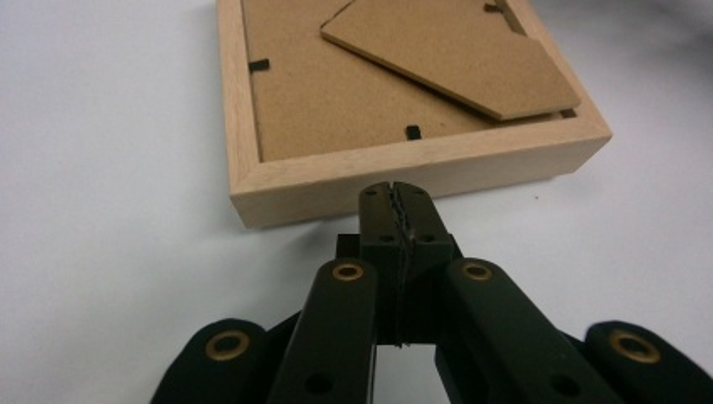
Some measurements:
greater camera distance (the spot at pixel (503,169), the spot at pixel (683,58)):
The spot at pixel (683,58)
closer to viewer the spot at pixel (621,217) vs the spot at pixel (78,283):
The spot at pixel (78,283)
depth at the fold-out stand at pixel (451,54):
5.3 in
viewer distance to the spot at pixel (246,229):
4.9 in
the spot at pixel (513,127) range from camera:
4.7 in
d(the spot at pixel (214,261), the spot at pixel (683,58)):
9.5 in
